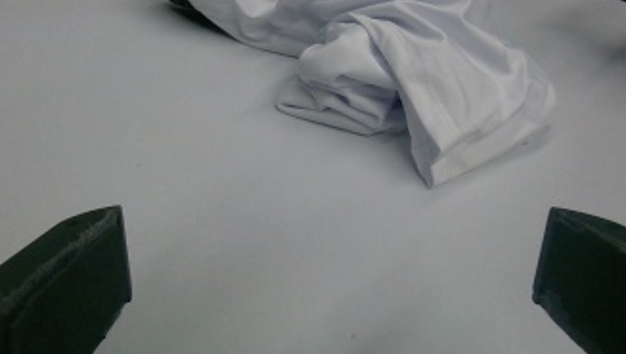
camera to the white cloth near x=387, y=50 distance pls
Measure in mm. Digits only.
Answer: 225
the spot at pixel x=506, y=243 or the spot at pixel x=90, y=201 nearer to camera
Answer: spot at pixel x=90, y=201
How far is the spot at pixel x=517, y=71 from where the picture was taken, in mm? Digits only.
Answer: 248
